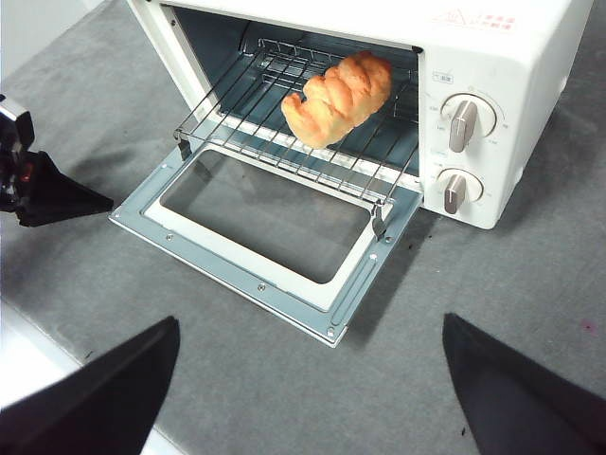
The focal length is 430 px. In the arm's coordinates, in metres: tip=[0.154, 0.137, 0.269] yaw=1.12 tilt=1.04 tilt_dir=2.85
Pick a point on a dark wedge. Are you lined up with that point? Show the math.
Dark wedge: at (48, 193)
Where the gripper would land if it went straight down: below the image
Offset right in the image: about -0.334 m
Offset up in the image: about 0.256 m
Image right, in the arm's axes = (cos(yaw), sin(yaw)) = (cos(1.12), sin(1.12)) = (0.436, 0.900)
Image up, in the arm's axes = (-sin(yaw), cos(yaw)) = (-0.900, 0.436)
Move = offset right * image right + offset up * image up = -0.334 * (0.436, 0.900) + 0.256 * (-0.900, 0.436) = (-0.376, -0.189) m
Target = tip + move = (0.154, 0.137) + (-0.376, -0.189) = (-0.222, -0.052) m
Length of the move = sqrt((-0.376)^2 + (-0.189)^2) = 0.421 m
Lined up (within 0.02 m)? 0.421 >= 0.02, so no
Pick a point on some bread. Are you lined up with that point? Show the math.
Bread: at (336, 98)
Where the gripper would land if it went straight down: below the image
Offset right in the image: about -0.009 m
Offset up in the image: about 0.269 m
Image right, in the arm's axes = (cos(yaw), sin(yaw)) = (cos(1.12), sin(1.12)) = (0.436, 0.900)
Image up, in the arm's axes = (-sin(yaw), cos(yaw)) = (-0.900, 0.436)
Move = offset right * image right + offset up * image up = -0.009 * (0.436, 0.900) + 0.269 * (-0.900, 0.436) = (-0.246, 0.109) m
Target = tip + move = (0.154, 0.137) + (-0.246, 0.109) = (-0.092, 0.246) m
Length of the move = sqrt((-0.246)^2 + 0.109^2) = 0.269 m
Lined up (within 0.02 m)? 0.269 >= 0.02, so no
